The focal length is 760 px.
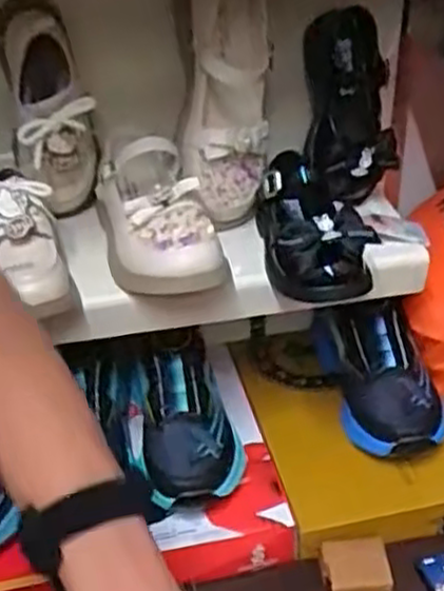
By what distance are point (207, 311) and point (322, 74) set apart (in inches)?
10.09

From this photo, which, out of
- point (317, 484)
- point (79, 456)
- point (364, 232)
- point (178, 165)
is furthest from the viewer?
point (317, 484)

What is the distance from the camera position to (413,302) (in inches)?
31.91

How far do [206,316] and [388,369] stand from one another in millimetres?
215

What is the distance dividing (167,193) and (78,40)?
0.154 metres

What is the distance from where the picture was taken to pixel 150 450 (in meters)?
0.697

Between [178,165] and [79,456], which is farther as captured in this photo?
[178,165]

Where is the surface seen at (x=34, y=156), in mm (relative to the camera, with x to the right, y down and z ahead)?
(-169, -123, 715)

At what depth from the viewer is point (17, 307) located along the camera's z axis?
42.7 cm

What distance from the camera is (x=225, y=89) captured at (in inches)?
27.56

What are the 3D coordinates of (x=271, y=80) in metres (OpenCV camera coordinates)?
(0.044, -0.185, 0.701)

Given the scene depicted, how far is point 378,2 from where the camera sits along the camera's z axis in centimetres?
75.8

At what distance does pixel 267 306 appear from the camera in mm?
684

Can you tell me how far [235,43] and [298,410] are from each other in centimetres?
39.6

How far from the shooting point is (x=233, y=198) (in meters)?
0.724

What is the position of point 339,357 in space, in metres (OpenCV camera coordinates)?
(0.133, 0.071, 0.860)

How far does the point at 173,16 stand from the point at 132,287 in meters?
0.220

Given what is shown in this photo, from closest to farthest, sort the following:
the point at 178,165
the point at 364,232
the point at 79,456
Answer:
the point at 79,456, the point at 364,232, the point at 178,165

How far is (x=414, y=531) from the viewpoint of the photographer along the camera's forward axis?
715mm

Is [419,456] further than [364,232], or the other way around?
[419,456]

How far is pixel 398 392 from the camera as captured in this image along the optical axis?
2.476 ft

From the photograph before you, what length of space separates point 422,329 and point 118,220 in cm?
33.4

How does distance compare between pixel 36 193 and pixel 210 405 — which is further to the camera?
pixel 210 405
